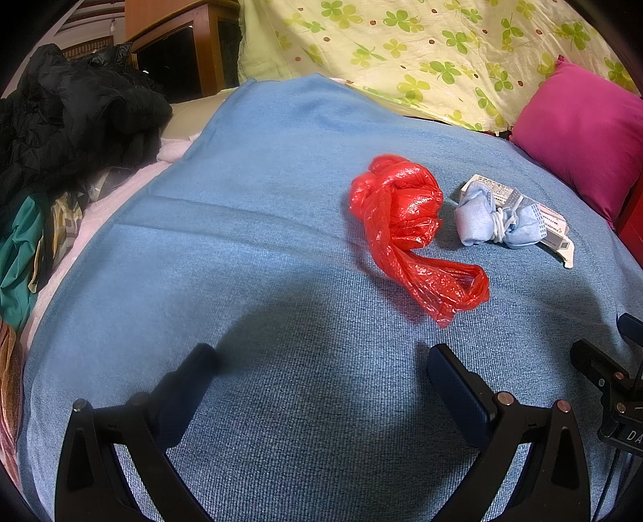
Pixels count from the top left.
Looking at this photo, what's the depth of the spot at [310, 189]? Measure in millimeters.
roughly 206 millimeters
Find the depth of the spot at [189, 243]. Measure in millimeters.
roughly 162 millimeters
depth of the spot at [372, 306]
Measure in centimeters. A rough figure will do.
roughly 13 centimeters
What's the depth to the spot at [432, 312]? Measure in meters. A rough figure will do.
roughly 0.11 meters
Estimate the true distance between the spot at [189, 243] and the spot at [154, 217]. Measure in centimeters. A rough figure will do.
roughly 8 centimeters
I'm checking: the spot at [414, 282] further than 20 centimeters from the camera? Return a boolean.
false
